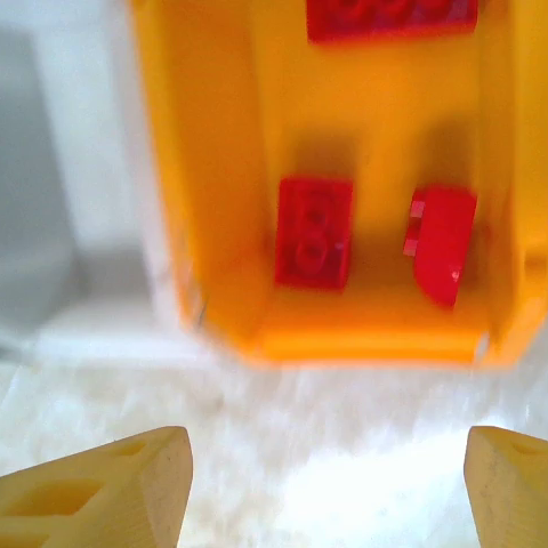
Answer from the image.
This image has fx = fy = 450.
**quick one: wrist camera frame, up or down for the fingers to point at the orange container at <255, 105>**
I'd say up.

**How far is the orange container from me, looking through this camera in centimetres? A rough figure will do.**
Around 21 centimetres.

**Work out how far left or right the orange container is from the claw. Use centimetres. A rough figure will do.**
Something like 3 centimetres left.

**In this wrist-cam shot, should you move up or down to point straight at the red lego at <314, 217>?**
Shift up.

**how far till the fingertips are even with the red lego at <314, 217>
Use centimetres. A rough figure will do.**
About 12 centimetres, forward only.

